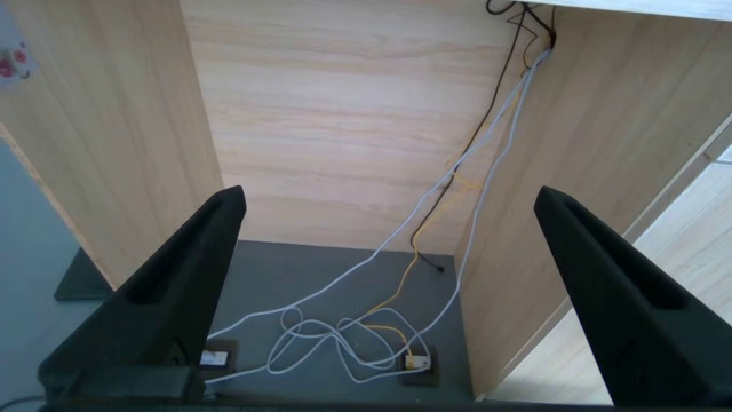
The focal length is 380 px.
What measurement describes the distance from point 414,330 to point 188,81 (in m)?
0.84

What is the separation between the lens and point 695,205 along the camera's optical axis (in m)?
0.44

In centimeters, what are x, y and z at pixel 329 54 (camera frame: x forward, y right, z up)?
(80.7, -7.8, 34.0)

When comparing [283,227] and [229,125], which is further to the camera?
[283,227]

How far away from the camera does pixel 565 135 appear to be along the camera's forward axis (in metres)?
0.67

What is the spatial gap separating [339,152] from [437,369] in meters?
0.62

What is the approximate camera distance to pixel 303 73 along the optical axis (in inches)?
33.09

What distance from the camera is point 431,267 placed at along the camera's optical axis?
1220mm

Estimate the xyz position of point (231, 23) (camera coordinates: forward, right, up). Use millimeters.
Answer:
(769, -271, 387)

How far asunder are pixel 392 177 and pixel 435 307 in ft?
1.33

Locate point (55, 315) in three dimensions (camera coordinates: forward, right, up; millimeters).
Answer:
(1056, -846, -264)

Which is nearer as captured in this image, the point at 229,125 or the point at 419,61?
the point at 419,61

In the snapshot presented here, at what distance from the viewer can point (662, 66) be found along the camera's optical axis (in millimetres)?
480

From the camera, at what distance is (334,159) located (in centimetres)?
100.3

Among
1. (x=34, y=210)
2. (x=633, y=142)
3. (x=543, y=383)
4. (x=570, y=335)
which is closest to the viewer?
(x=633, y=142)

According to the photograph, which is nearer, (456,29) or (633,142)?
(633,142)

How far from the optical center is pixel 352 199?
3.614 ft

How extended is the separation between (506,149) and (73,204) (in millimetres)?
831

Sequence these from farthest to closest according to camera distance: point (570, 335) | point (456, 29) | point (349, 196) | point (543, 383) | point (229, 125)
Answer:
1. point (349, 196)
2. point (229, 125)
3. point (543, 383)
4. point (456, 29)
5. point (570, 335)

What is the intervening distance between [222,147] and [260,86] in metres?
0.21

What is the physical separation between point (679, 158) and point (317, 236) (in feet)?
3.08

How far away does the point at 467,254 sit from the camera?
1125 mm

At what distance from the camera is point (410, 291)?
1163 mm
